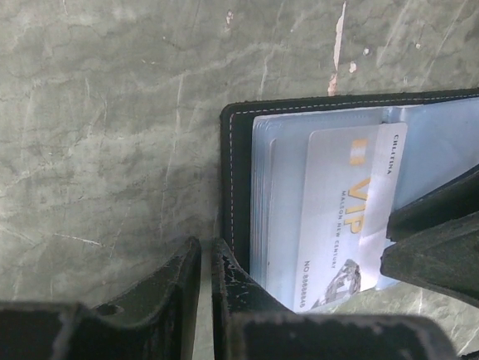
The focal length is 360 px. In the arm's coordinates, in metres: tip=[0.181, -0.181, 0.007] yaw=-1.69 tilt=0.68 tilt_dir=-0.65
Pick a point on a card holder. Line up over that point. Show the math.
Card holder: pixel (461, 112)
Spot straight below the gripper: (201, 239)
Error right in the image: about 0.126 m
Error up in the image: about 0.051 m
Image right, in the arm's axes = (cos(yaw), sin(yaw)) = (cos(-1.69), sin(-1.69)) = (-0.119, -0.993)
Image up, in the arm's axes = (-sin(yaw), cos(yaw)) = (0.993, -0.119)
Move = error right * image right + error up * image up = 0.126 * (-0.119, -0.993) + 0.051 * (0.993, -0.119) = (0.036, -0.131) m
Target = tip + move = (0.181, -0.181) + (0.036, -0.131) = (0.217, -0.312) m
Length of the move = sqrt(0.036^2 + (-0.131)^2) = 0.136 m
Lined up already (within 0.02 m)? 0.136 >= 0.02, so no
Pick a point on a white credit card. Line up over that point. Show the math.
White credit card: pixel (353, 162)
Spot straight below the gripper: (201, 239)
Error right in the image: about 0.063 m
Error up in the image: about 0.033 m
Image right, in the arm's axes = (cos(yaw), sin(yaw)) = (cos(-1.69), sin(-1.69)) = (-0.119, -0.993)
Image up, in the arm's axes = (-sin(yaw), cos(yaw)) = (0.993, -0.119)
Move = error right * image right + error up * image up = 0.063 * (-0.119, -0.993) + 0.033 * (0.993, -0.119) = (0.025, -0.066) m
Target = tip + move = (0.181, -0.181) + (0.025, -0.066) = (0.206, -0.247) m
Length of the move = sqrt(0.025^2 + (-0.066)^2) = 0.071 m
Lined up already (within 0.02 m)? 0.071 >= 0.02, so no
